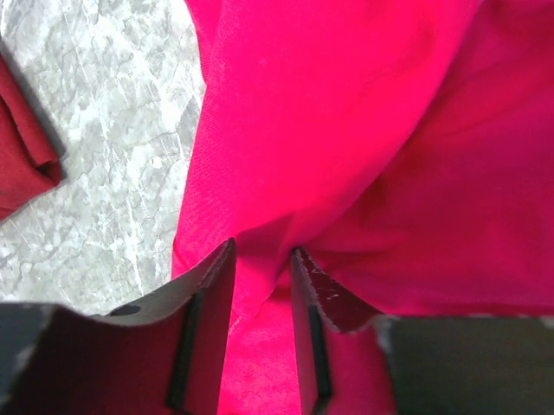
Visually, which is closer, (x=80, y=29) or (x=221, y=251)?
(x=221, y=251)

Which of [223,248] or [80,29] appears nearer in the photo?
[223,248]

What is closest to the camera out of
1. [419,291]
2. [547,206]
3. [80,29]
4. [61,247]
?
[547,206]

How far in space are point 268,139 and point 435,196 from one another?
0.203 feet

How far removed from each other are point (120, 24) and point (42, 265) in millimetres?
185

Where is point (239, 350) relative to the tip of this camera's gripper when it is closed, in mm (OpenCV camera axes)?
(-14, 60, 36)

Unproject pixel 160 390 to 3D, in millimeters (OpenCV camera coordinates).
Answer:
(-21, 33, 61)

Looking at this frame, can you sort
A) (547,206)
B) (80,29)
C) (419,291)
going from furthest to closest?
(80,29), (419,291), (547,206)

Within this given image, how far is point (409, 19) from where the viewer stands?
94 millimetres

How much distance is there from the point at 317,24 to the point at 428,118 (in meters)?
0.047

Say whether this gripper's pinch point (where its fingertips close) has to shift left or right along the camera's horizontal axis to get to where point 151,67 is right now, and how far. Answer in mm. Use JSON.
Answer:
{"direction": "left", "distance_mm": 54}

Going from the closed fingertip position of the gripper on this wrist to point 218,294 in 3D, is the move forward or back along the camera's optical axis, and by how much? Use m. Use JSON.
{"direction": "back", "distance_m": 0.049}

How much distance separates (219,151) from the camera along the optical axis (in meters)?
0.130

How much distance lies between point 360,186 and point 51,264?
0.233 meters

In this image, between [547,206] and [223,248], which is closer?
[547,206]

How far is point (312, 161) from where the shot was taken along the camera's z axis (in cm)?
12.0

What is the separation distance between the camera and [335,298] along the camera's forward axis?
0.086 metres

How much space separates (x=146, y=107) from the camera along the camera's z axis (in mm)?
169

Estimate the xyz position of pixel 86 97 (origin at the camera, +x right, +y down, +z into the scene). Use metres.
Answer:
(-0.102, -0.061, 0.182)

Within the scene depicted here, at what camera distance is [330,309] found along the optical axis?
0.255ft

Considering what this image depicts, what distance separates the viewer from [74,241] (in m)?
0.224

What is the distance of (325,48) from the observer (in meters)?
0.104

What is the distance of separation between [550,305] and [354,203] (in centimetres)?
7.1

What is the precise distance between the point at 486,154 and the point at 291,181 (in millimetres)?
65

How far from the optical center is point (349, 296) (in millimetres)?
88

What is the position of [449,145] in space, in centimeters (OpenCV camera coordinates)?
(5.8, -2.1, 11.2)

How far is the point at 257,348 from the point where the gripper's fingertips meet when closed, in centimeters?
6.5
